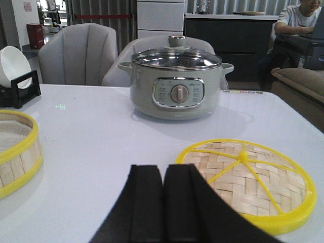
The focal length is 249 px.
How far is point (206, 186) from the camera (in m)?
0.096
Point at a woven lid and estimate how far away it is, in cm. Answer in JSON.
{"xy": [252, 180], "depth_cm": 36.9}
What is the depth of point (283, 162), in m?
0.431
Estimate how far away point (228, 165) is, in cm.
39.8
